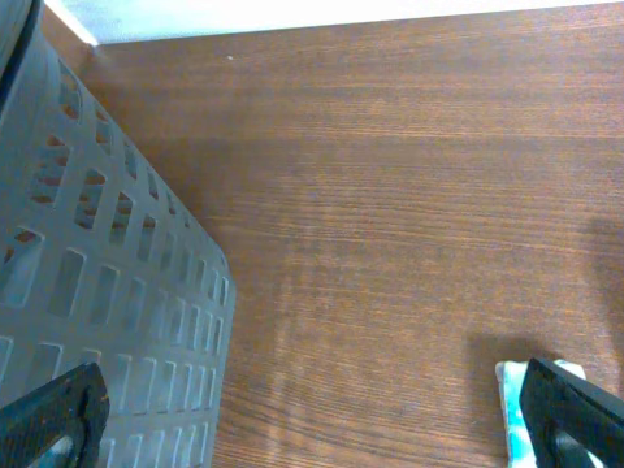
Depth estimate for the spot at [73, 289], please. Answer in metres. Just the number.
0.164
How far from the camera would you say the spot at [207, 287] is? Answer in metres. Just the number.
0.306
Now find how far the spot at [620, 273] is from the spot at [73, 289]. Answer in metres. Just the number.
0.353
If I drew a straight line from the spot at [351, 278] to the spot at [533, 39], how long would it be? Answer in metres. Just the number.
0.289
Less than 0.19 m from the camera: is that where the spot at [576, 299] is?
no
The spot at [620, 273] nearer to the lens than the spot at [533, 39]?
yes
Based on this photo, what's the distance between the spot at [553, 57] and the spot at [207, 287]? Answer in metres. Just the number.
0.370
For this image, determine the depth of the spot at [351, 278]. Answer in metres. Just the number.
0.359
